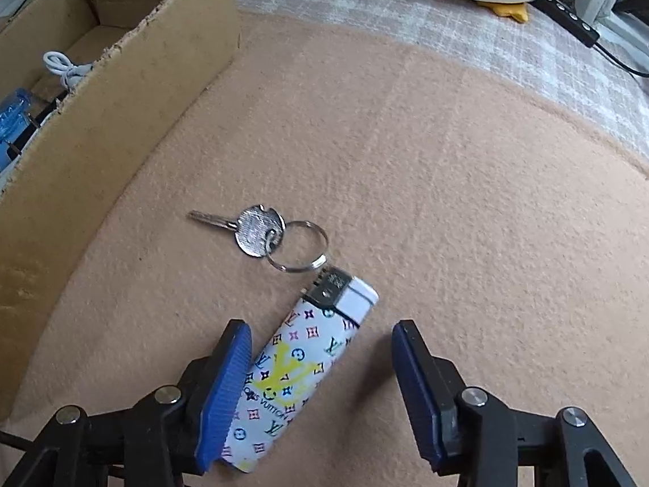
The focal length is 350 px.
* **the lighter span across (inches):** 0.9
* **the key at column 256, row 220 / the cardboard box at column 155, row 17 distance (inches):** 3.7
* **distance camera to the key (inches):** 5.6
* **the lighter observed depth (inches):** 4.5
